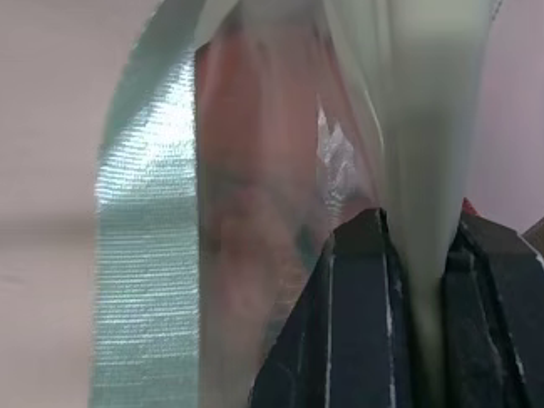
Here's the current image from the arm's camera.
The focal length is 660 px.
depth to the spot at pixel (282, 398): 6.3 cm.
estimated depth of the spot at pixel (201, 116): 15.0 cm.
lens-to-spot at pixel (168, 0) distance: 14.3 cm.
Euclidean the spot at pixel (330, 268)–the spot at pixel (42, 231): 14.8 cm.
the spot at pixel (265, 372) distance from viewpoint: 6.6 cm.
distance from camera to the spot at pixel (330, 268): 7.2 cm.
